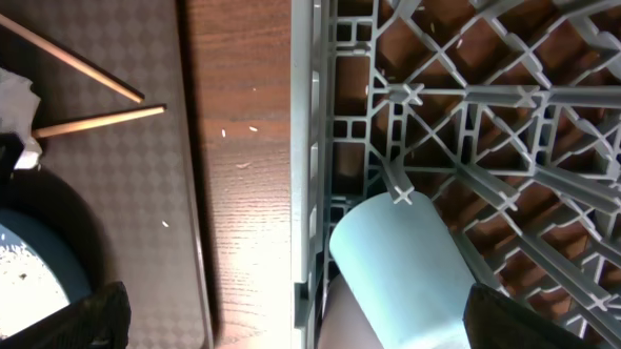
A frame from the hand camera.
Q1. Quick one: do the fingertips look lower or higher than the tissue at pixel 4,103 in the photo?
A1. lower

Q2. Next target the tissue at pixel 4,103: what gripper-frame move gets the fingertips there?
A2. 247 millimetres to the left, 18 millimetres up, 210 millimetres forward

